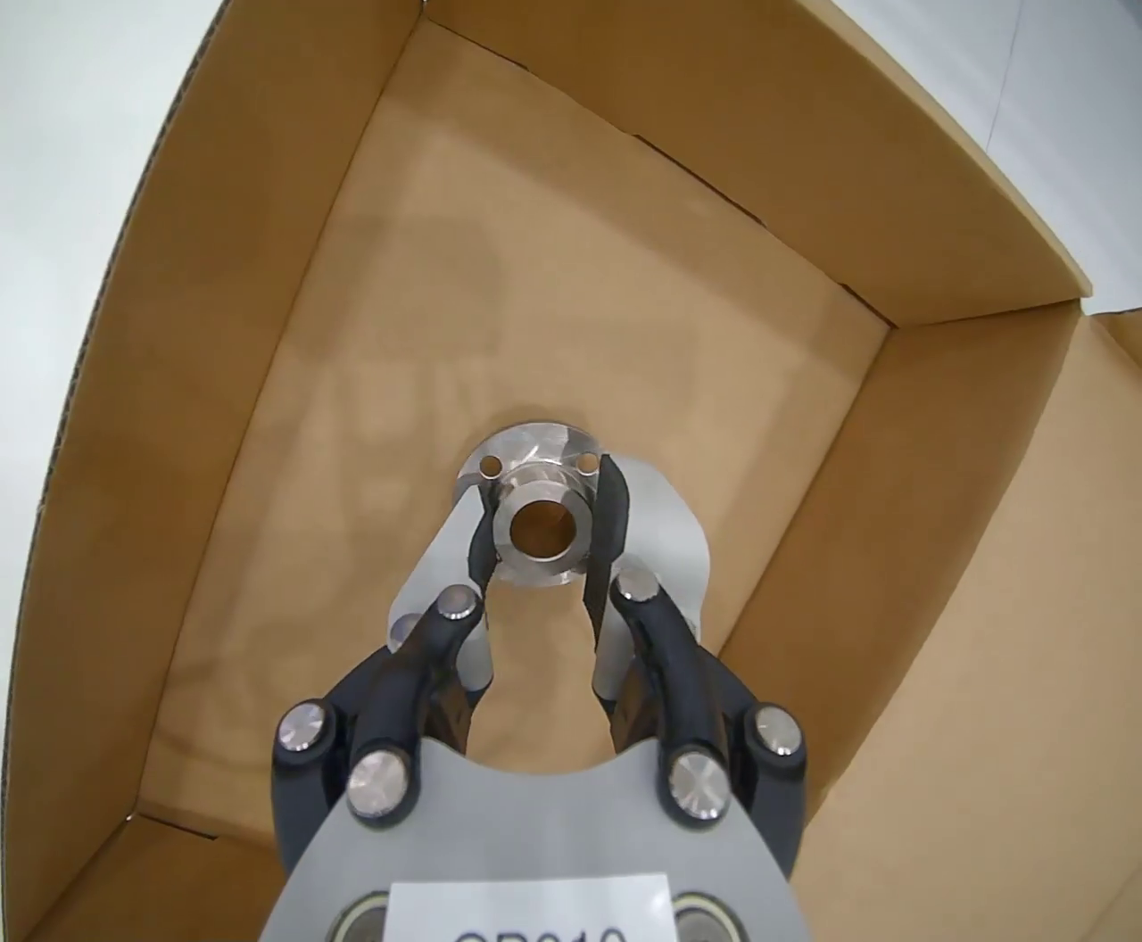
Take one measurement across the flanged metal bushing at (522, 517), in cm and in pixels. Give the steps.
Real size ≈ 5.4 cm
Opposite edges: (514, 583), (535, 422)
Apparent size = √((535 - 514)² + (583 - 422)²) = 162 px
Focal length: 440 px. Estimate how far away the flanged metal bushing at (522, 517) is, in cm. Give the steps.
Distance from the camera = focal length · real size / apparent size = 440 · 5.4 / 162 = 14.7 cm
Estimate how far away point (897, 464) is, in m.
0.14
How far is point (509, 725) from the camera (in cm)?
17.4
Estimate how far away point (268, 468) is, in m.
0.14
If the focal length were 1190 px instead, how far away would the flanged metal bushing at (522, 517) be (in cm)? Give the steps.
Distance from the camera = focal length · real size / apparent size = 1190 · 5.4 / 162 = 39.7 cm
